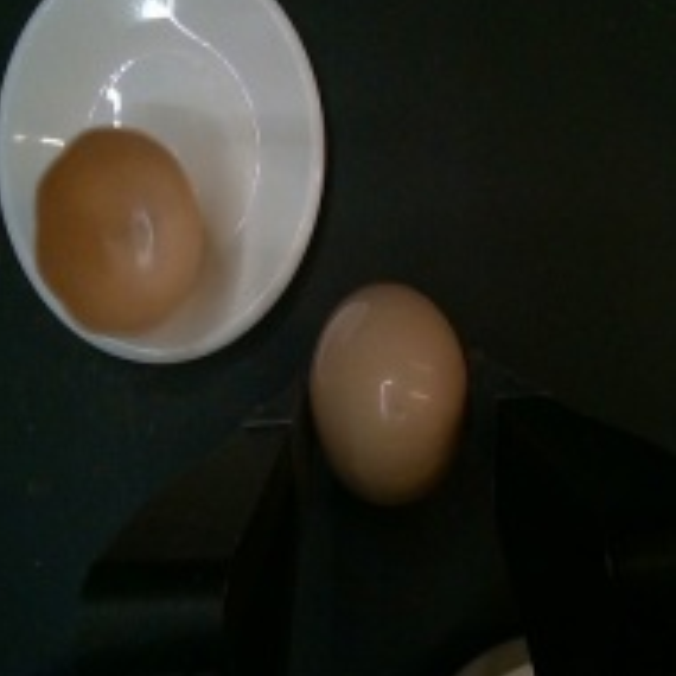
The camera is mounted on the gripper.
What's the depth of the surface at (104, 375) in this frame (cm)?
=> That's 18.8 centimeters.
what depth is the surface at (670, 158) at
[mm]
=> 185 millimeters or so.
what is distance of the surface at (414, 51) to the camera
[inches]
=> I'd estimate 7.3 inches.
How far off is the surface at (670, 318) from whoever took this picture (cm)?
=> 18.5 centimeters or so.
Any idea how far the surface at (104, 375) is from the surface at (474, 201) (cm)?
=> Somewhere around 13.0 centimeters.
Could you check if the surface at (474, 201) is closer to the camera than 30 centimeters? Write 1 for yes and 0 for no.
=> 1
